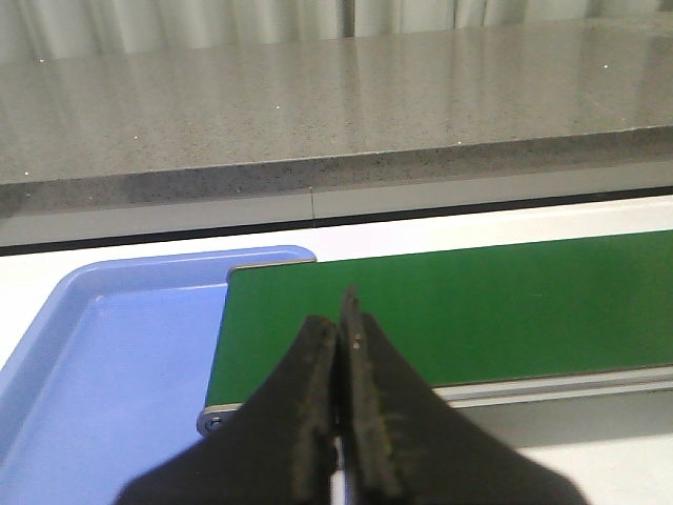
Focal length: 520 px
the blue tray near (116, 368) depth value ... 0.450 m
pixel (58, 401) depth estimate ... 0.423 m
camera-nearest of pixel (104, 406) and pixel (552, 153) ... pixel (104, 406)
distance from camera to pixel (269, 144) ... 0.625 m
